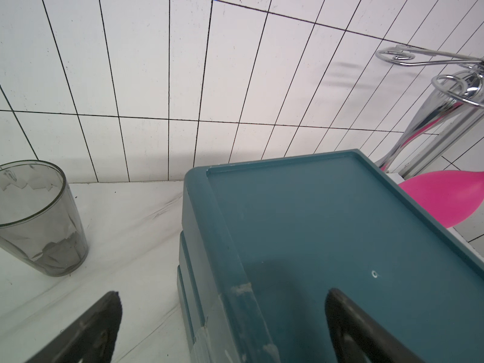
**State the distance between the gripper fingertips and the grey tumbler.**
276 mm

